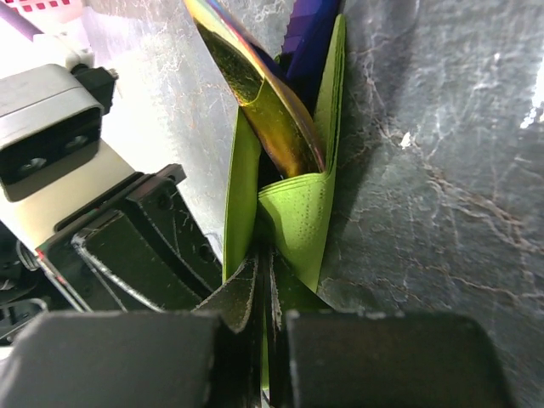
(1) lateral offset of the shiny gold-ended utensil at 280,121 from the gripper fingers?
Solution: 0.5 cm to the right
